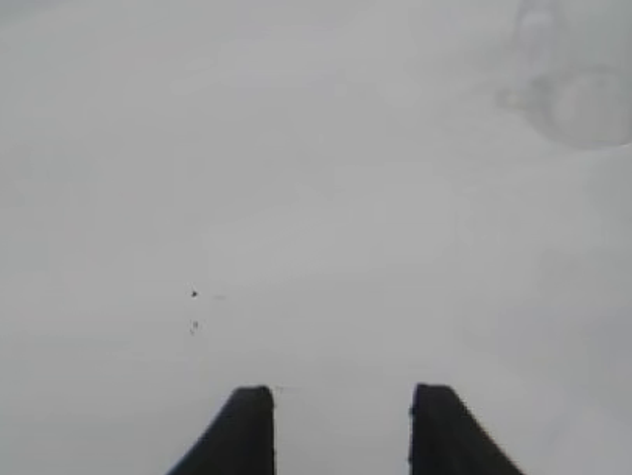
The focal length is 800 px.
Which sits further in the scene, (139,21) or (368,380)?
(139,21)

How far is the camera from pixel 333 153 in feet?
1.485

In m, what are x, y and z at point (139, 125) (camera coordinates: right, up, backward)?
(-0.107, 0.068, -0.494)

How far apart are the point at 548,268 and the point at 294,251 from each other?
0.128 meters

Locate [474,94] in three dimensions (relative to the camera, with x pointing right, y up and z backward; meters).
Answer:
(0.090, 0.082, -0.459)

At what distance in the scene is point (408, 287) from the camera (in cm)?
39.3

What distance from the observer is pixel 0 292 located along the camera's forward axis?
1.440ft

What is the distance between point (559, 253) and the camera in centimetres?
38.9

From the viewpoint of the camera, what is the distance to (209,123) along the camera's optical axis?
1.588 feet

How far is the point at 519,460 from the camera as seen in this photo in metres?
0.331

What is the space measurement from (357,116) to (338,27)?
0.079 metres

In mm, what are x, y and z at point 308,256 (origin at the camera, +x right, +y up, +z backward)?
(-4, -10, -414)

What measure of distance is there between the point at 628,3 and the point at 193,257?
0.297 m

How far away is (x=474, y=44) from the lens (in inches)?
19.01

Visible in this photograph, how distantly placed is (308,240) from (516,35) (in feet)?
0.603

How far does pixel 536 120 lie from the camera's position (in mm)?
440

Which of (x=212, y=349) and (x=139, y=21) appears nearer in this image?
(x=212, y=349)

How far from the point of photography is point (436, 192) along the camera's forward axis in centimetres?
42.4

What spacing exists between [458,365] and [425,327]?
25 millimetres

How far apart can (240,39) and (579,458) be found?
0.332m
